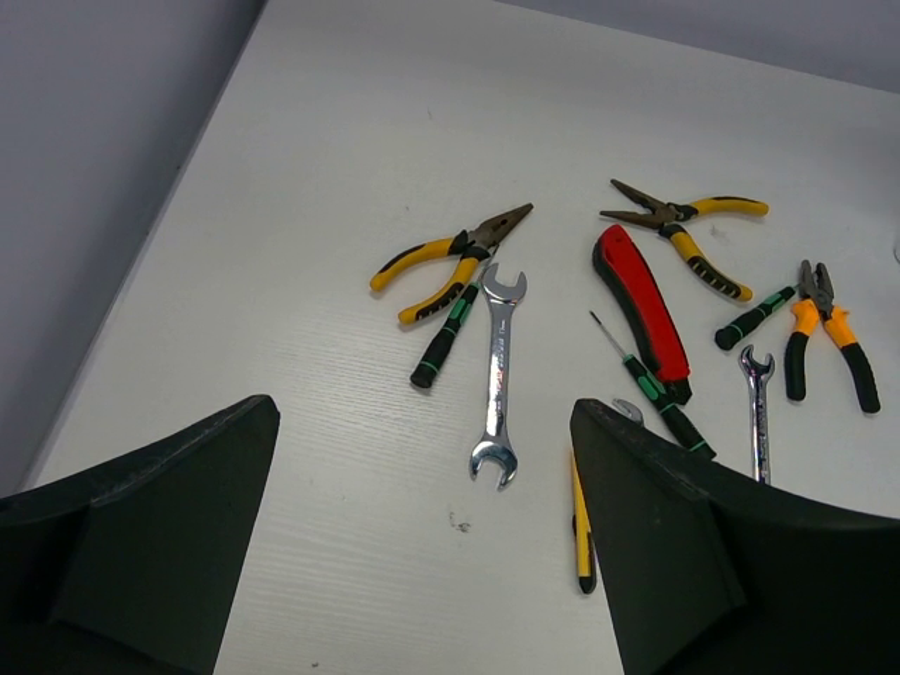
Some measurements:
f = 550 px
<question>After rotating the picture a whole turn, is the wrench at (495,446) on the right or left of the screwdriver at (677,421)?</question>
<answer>left</answer>
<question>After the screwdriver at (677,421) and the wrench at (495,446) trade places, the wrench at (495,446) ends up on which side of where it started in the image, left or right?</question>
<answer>right</answer>
